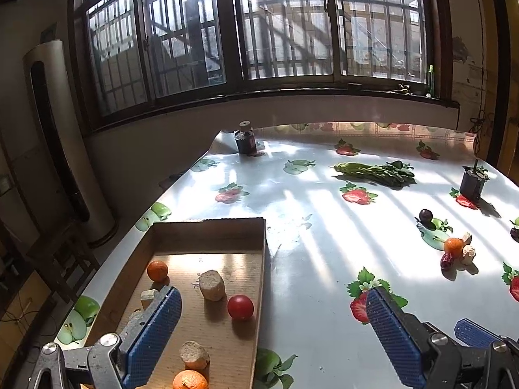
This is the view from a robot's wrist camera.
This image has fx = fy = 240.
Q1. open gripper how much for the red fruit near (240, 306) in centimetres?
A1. Probably around 3.0 centimetres.

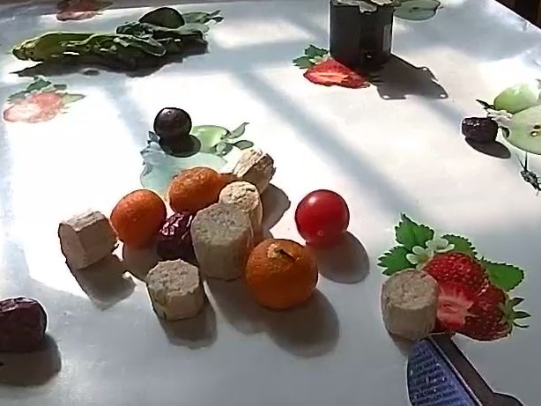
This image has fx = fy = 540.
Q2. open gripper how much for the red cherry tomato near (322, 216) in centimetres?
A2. Probably around 2.9 centimetres.

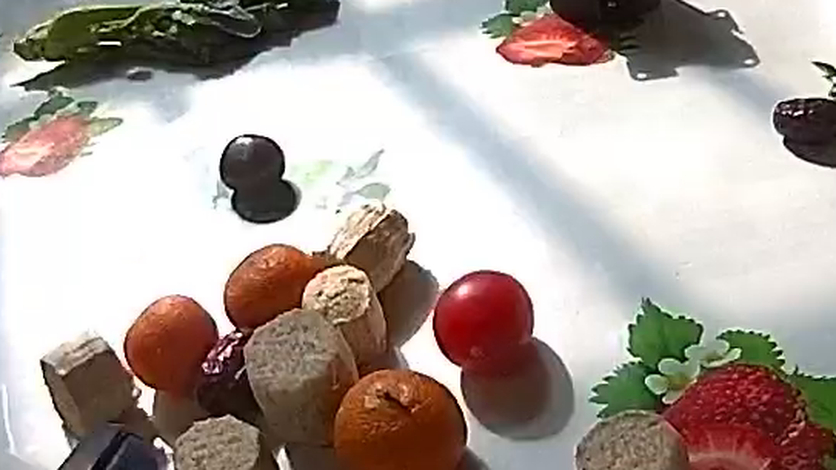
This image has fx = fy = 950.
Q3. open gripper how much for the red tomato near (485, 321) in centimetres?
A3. Probably around 2.9 centimetres.

